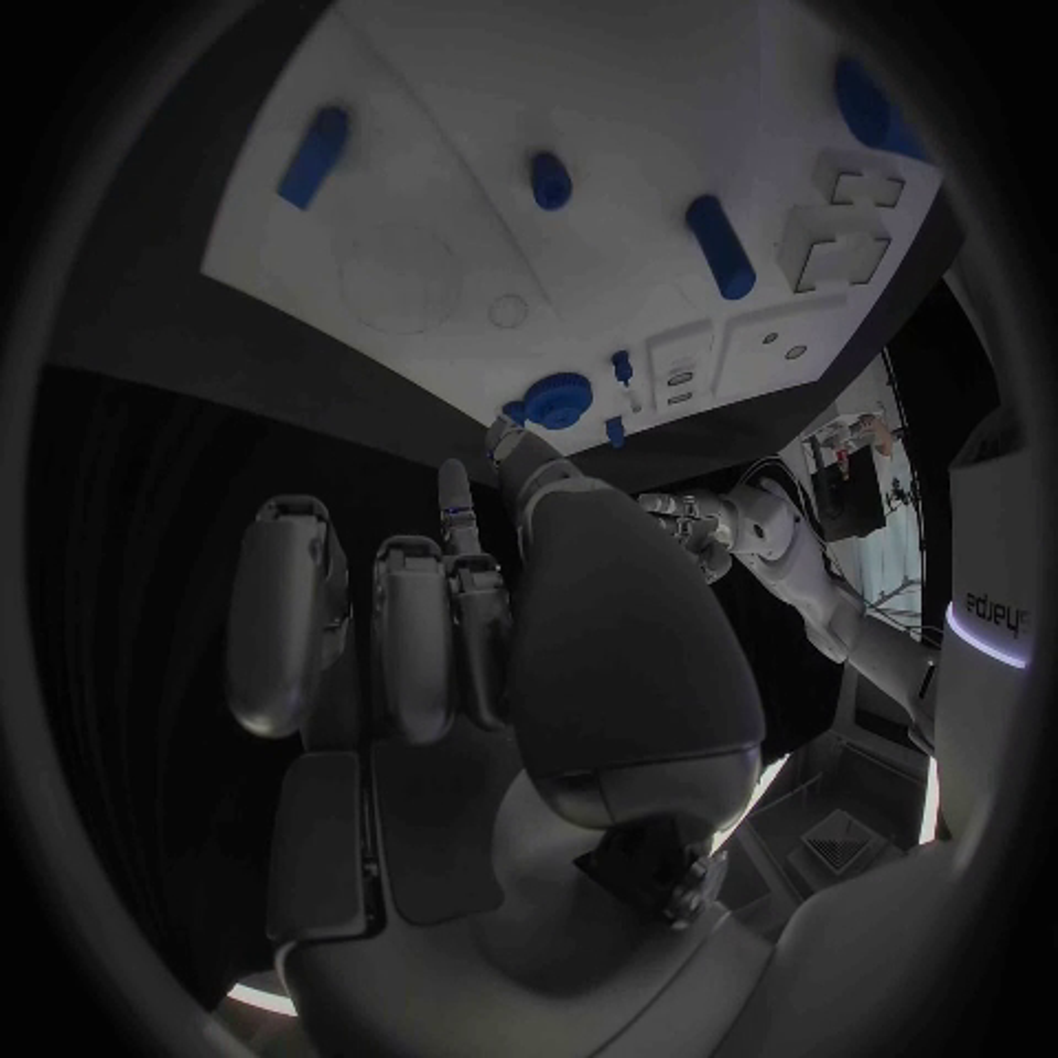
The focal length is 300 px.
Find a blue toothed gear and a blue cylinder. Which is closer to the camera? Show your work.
Blue toothed gear: at (556, 402), depth ≈ 23.8 cm
Blue cylinder: at (739, 276), depth ≈ 7.9 cm
Compare the depths: 7.9 < 23.8
Closer to the camera: blue cylinder
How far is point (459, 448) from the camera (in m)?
0.321
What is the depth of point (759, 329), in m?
0.164
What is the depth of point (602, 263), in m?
0.118
